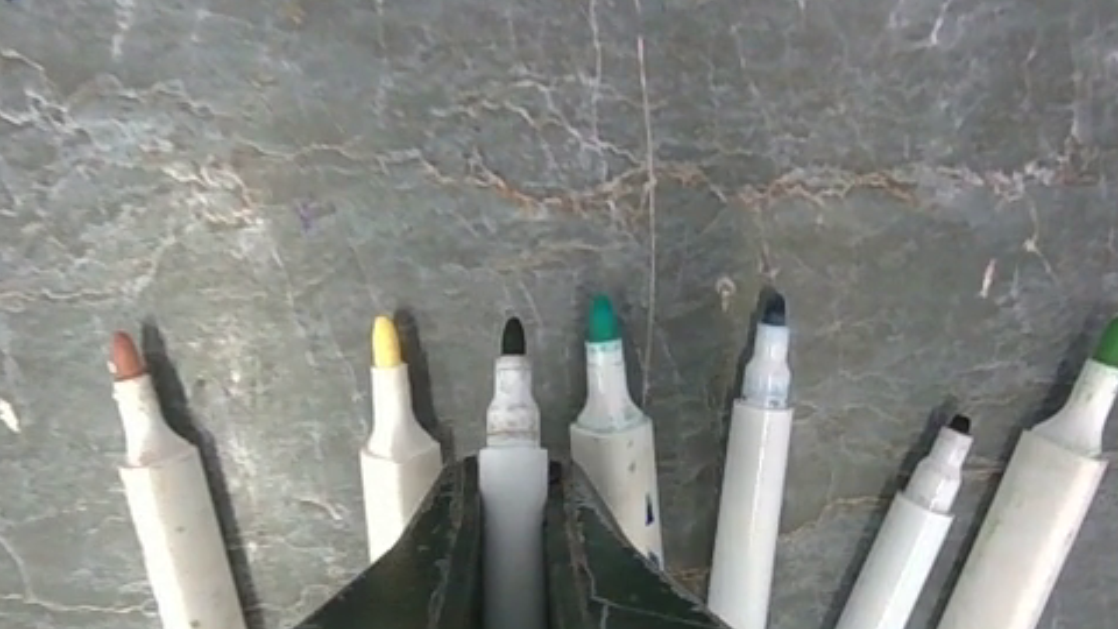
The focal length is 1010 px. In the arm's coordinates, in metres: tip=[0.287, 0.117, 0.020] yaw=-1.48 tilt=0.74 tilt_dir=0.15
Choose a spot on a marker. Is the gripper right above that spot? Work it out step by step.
Marker: at (1051, 481)
Spot straight below the gripper: (517, 482)
Gap right in the image ≈ 0.079 m
Gap up in the image ≈ 0.001 m
Image right, in the arm's axes = (cos(yaw), sin(yaw)) = (cos(-1.48), sin(-1.48)) = (0.091, -0.996)
Image up, in the arm's axes = (-sin(yaw), cos(yaw)) = (0.996, 0.091)
Move = gap right × image right + gap up × image up = 0.079 × (0.091, -0.996) + 0.001 × (0.996, 0.091) = (0.008, -0.079) m
Target = tip + move = (0.287, 0.117) + (0.008, -0.079) = (0.295, 0.038) m
Length of the move = √(0.008² + (-0.079)²) = 0.079 m
Lined up (within 0.02 m)? 0.079 ≥ 0.02, so no
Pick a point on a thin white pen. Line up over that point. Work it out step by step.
Thin white pen: at (762, 411)
Spot straight below the gripper: (517, 482)
Gap right in the image ≈ 0.036 m
Gap up in the image ≈ 0.011 m
Image right, in the arm's axes = (cos(yaw), sin(yaw)) = (cos(-1.48), sin(-1.48)) = (0.091, -0.996)
Image up, in the arm's axes = (-sin(yaw), cos(yaw)) = (0.996, 0.091)
Move = gap right × image right + gap up × image up = 0.036 × (0.091, -0.996) + 0.011 × (0.996, 0.091) = (0.014, -0.035) m
Target = tip + move = (0.287, 0.117) + (0.014, -0.035) = (0.301, 0.082) m
Length of the move = √(0.014² + (-0.035)²) = 0.038 m
Lined up before the move (within 0.02 m)? 0.038 ≥ 0.02, so no
